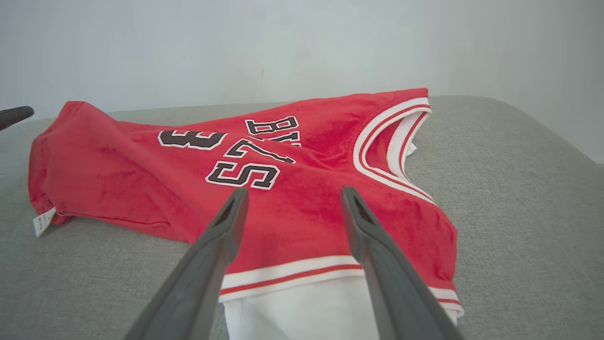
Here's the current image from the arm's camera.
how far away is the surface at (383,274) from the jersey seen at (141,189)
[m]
0.22 m
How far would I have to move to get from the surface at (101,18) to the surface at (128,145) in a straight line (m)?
0.50 m
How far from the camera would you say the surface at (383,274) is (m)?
0.07 m
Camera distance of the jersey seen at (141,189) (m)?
0.21 m
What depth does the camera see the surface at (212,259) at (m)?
0.07 m
